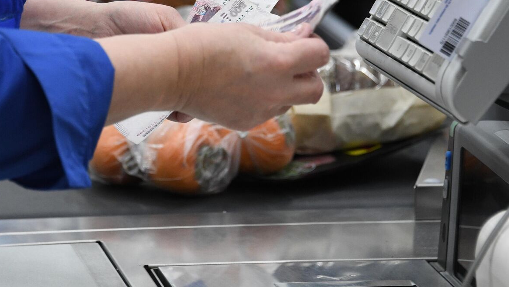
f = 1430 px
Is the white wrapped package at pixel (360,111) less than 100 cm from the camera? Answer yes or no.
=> No
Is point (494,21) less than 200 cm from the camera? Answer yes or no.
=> Yes
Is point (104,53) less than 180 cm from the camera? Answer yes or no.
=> Yes
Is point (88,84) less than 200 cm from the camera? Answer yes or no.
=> Yes
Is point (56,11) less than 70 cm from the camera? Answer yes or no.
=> No
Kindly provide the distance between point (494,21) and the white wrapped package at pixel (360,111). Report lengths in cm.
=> 43.5
